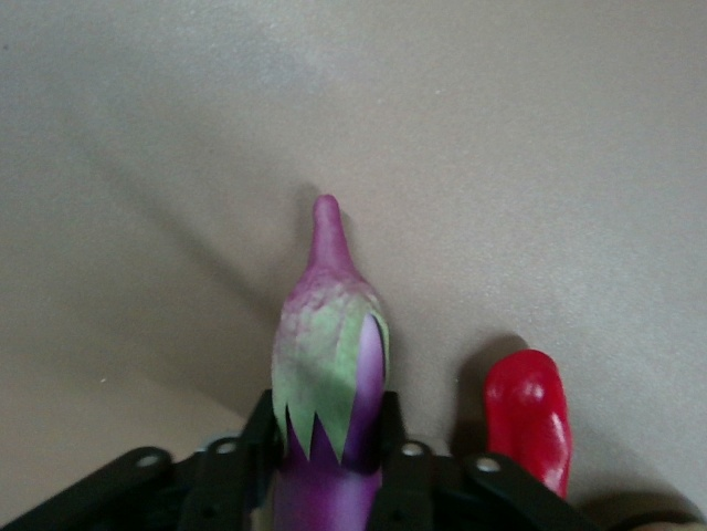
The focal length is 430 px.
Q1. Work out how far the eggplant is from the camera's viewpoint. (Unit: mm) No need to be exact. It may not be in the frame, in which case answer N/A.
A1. Around 119 millimeters.

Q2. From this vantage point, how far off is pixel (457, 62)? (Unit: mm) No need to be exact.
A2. Around 138 millimeters.

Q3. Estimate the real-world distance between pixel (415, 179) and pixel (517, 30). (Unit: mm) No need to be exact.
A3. Around 57 millimeters.

